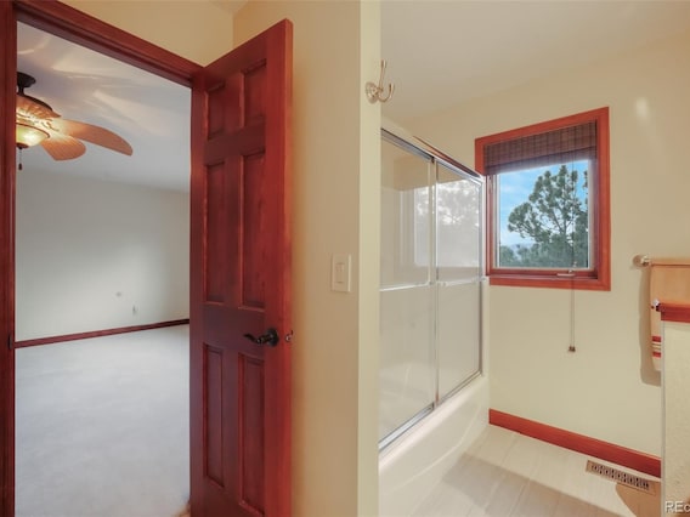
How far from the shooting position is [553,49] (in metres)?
1.94

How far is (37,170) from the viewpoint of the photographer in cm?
478

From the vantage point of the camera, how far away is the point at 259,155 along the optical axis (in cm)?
129

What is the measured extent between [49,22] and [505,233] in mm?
2697

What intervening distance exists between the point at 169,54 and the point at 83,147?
1916 millimetres

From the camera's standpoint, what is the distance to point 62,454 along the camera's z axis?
2132 mm

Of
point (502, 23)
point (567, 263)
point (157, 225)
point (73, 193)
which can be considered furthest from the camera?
point (157, 225)

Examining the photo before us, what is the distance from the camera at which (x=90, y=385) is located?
3.32 metres

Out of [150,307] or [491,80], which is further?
[150,307]

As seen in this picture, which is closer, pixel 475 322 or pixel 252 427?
pixel 252 427

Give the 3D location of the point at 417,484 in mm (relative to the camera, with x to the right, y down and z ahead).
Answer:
(366, 1142, 1684)

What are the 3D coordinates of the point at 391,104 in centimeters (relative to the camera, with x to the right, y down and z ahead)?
(38, -122, 267)

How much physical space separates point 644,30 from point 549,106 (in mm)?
552

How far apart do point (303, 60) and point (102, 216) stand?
5524 mm

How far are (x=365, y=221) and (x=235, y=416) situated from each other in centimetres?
95

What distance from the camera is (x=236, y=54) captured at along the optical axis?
1329mm

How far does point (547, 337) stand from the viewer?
7.33ft

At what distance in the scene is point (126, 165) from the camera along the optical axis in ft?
14.8

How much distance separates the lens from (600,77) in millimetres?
2020

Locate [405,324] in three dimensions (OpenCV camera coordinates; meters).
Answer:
(0.37, 0.41, 2.06)

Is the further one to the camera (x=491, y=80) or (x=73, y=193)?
(x=73, y=193)

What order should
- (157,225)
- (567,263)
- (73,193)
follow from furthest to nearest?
(157,225)
(73,193)
(567,263)

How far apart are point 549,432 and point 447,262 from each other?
1.33 metres
